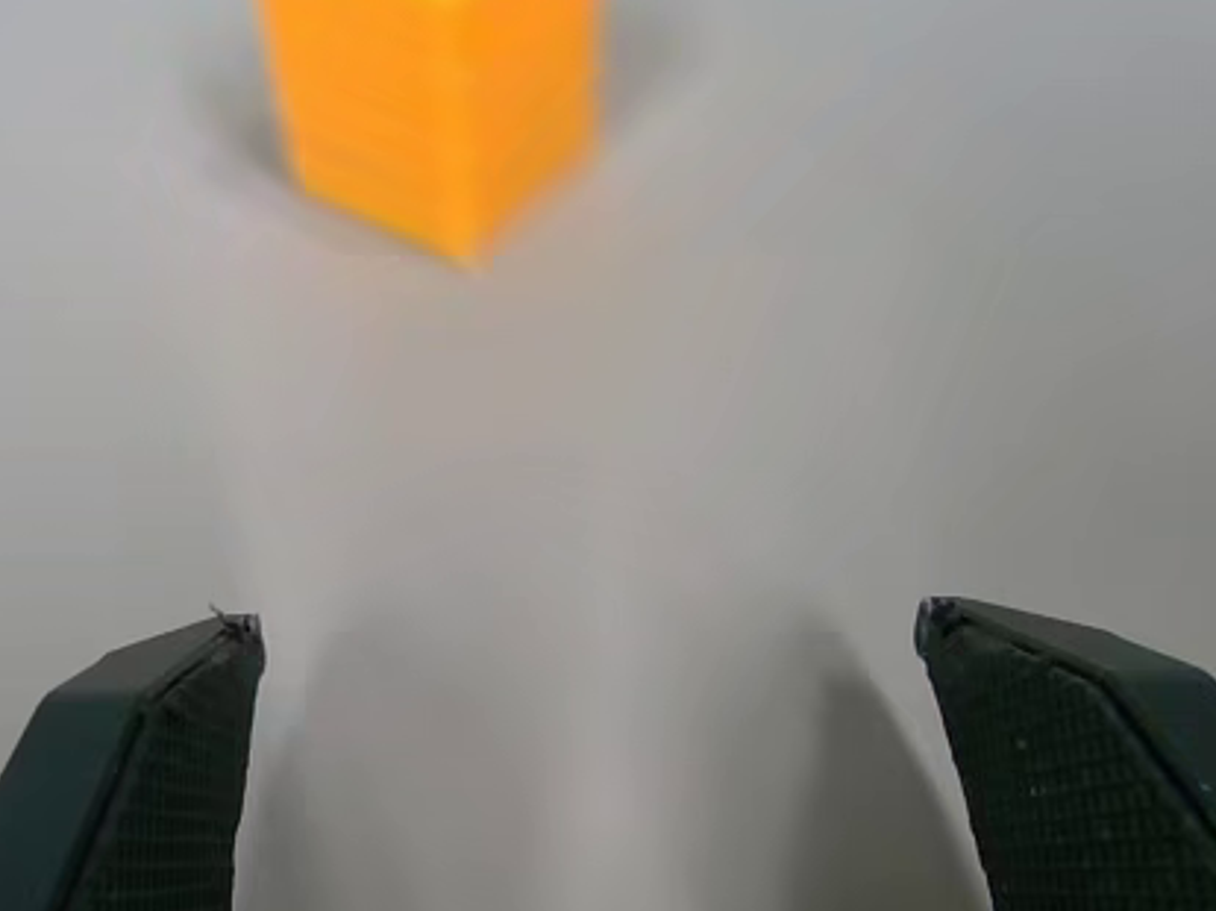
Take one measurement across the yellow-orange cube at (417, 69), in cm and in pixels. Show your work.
Physical span ≈ 3.9 cm
Edges: (271, 69), (600, 69)
Apparent span = 600 - 271 = 329 px
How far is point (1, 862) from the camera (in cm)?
6.2
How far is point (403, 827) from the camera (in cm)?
10.2
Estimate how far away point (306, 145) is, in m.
0.142
